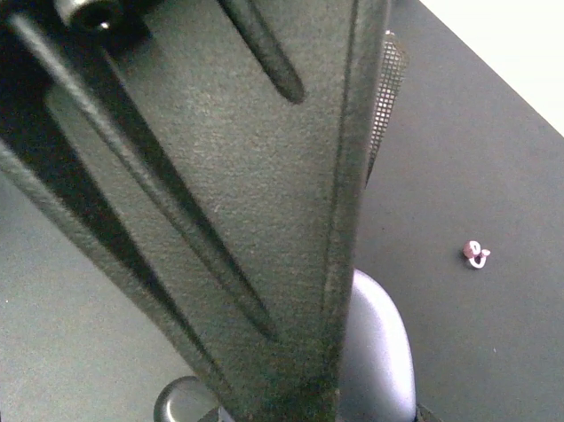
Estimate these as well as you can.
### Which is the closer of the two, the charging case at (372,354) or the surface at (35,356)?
the charging case at (372,354)

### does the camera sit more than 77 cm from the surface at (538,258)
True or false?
false

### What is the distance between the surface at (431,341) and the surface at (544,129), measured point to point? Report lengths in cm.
~42.4 cm

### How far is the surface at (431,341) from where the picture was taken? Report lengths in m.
~0.318 m

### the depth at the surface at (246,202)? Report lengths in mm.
~67 mm

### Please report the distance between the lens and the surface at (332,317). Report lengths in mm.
~69 mm

